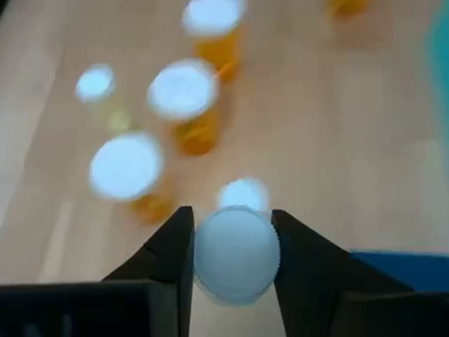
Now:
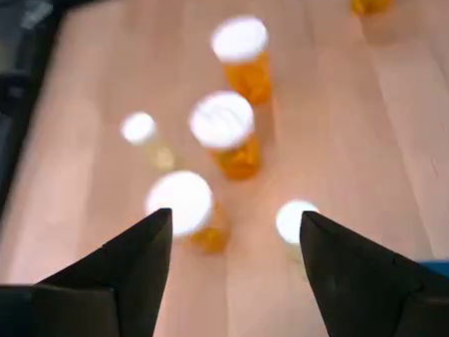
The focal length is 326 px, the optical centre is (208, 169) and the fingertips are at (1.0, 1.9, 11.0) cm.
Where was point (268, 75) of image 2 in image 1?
[236, 55]
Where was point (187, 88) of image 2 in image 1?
[155, 52]
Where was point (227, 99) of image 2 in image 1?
[190, 72]
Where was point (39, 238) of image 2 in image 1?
out of view
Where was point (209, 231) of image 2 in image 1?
[151, 200]
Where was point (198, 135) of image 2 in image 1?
[158, 104]
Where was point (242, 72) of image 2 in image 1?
[210, 47]
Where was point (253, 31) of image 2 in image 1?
[227, 9]
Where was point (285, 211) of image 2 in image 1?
[230, 189]
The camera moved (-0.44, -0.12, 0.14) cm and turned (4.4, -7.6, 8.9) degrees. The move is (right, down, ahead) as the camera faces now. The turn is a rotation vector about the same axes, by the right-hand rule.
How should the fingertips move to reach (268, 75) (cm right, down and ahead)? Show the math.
Same point in image 1: (236, 55)
Lens distortion: small
Corrected for the turn = (236, 55) rotated by (-4.4, 7.6, -8.9) degrees = (263, 74)
Shift in x = 263 - 268 = -5 px, too small to triangulate
Estimated depth ≈ 28.9 cm
Right of the camera = (x - centre x) · depth / focal length = (268 - 208) · 28.9 / 326 = 5.3 cm
Down from the camera = (y - centre y) · depth / focal length = (75 - 169) · 28.9 / 326 = -8.3 cm
Offset = (right, down, depth) - fingertips = (5.3, -8.3, 28.9) - (1.0, 1.9, 11.0) = (4.3, -10.2, 17.9) cm
Would the fingertips close on that exact spot? no
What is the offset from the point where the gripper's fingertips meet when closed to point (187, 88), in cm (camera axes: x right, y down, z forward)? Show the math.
Same point in image 1: (155, 52)
Lens distortion: small
Corrected for the turn = (155, 52) rotated by (-4.4, 7.6, -8.9) degrees = (184, 87)
Shift in x = 184 - 187 = -3 px, too small to triangulate
Estimated depth ≈ 34.5 cm
Right of the camera = (x - centre x) · depth / focal length = (187 - 208) · 34.5 / 326 = -2.2 cm
Down from the camera = (y - centre y) · depth / focal length = (88 - 169) · 34.5 / 326 = -8.6 cm
Offset = (right, down, depth) - fingertips = (-2.2, -8.6, 34.5) - (1.0, 1.9, 11.0) = (-3.2, -10.5, 23.5) cm
Would the fingertips close on that exact spot? no
